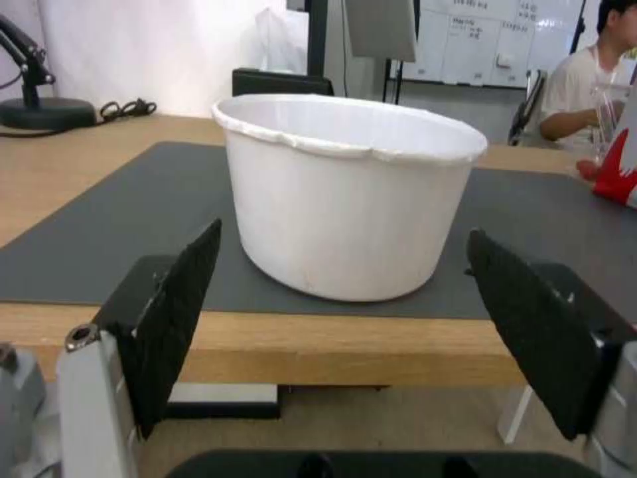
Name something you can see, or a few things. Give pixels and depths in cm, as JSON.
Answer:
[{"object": "white bowl", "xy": [348, 199], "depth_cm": 20.2}]

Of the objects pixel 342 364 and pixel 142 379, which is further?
pixel 342 364

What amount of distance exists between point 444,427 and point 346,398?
36.3 centimetres

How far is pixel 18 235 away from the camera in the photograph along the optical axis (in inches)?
11.15

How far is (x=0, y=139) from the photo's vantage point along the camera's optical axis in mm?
503

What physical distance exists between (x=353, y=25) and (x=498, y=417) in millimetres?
1703

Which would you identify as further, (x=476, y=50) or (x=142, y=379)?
(x=476, y=50)

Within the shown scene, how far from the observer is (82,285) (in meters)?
0.23

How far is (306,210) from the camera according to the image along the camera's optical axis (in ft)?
0.69

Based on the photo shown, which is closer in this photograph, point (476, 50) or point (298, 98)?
point (298, 98)

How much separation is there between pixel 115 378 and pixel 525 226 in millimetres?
443

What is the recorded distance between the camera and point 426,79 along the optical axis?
277.6 centimetres

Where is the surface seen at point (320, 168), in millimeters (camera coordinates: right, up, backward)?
(1, 32, -196)

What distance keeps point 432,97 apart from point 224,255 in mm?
3091

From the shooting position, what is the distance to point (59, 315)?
211mm

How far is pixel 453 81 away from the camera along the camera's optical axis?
110.16 inches

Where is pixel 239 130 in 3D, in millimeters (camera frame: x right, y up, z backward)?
(-52, 53, -210)

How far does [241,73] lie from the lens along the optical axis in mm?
654
